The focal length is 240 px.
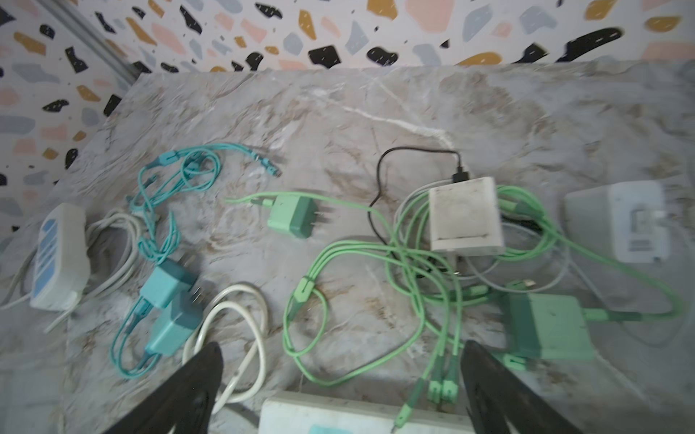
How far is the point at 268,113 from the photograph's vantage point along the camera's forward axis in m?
0.398

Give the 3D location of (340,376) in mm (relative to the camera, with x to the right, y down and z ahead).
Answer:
(-1, 135, 218)

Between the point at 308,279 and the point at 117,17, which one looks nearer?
the point at 308,279

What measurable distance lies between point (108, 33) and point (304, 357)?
0.744m

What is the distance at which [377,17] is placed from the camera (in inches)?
13.35

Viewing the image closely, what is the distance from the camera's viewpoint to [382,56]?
38.2 centimetres

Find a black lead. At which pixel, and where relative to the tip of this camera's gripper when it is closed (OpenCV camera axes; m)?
(380, 177), offset (0.045, -0.093, 0.196)

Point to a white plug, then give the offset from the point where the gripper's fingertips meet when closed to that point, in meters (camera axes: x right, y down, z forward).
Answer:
[466,215], offset (0.104, -0.050, 0.109)

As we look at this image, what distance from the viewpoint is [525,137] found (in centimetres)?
26.2

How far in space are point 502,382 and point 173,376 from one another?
0.100 meters

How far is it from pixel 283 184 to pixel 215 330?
178 millimetres

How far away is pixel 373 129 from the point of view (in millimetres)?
324

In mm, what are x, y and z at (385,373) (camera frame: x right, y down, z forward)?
(37, 127, 209)

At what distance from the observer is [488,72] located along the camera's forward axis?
312 millimetres

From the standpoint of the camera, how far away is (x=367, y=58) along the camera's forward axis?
1.290ft

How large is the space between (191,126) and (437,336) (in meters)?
0.490

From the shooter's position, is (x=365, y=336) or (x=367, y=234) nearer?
(x=365, y=336)

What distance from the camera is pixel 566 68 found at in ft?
0.931
